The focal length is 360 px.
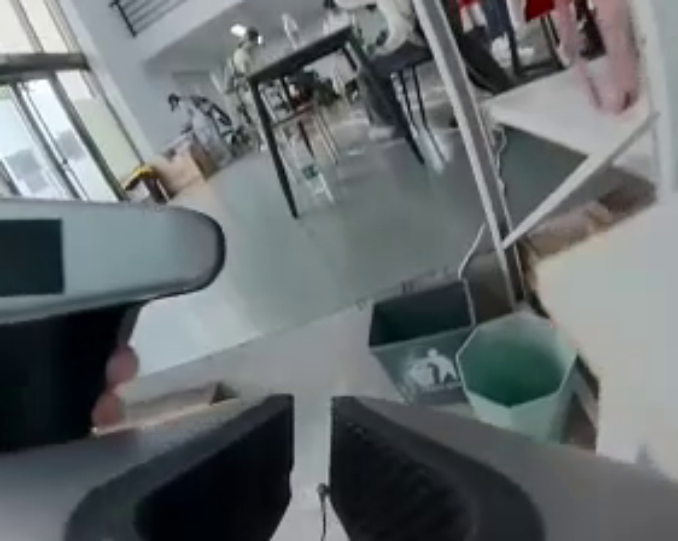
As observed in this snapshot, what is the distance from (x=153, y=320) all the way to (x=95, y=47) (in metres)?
5.44

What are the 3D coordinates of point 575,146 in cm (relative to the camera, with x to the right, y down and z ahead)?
(33.9, -16.6, 45.3)

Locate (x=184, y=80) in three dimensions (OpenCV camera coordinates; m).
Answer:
(-3.089, -3.763, 6.283)

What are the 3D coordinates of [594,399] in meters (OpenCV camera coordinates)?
(0.535, 0.282, 0.683)

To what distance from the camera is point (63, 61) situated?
12.862 ft

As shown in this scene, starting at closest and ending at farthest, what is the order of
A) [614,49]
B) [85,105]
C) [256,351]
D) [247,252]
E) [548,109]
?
[614,49] → [548,109] → [256,351] → [247,252] → [85,105]

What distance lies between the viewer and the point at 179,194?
4.71 meters

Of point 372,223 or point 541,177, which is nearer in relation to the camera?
point 541,177

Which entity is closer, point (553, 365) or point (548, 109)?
point (548, 109)

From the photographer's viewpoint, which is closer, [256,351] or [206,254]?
[206,254]

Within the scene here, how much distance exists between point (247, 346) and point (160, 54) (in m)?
6.59

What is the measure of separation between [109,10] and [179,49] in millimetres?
1462

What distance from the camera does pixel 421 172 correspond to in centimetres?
160.6

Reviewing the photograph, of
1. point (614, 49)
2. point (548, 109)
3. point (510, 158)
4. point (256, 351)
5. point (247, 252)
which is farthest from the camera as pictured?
point (247, 252)

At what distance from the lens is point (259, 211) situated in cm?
221.9

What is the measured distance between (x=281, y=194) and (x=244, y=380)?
57.24 inches

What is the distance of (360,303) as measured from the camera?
1.02 meters

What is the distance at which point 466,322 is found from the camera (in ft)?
3.17

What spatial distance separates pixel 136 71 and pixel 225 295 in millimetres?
5899

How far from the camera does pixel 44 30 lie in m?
3.71

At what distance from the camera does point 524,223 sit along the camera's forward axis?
0.68 m

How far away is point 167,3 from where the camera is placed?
4.82 metres

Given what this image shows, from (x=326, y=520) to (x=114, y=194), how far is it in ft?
16.73
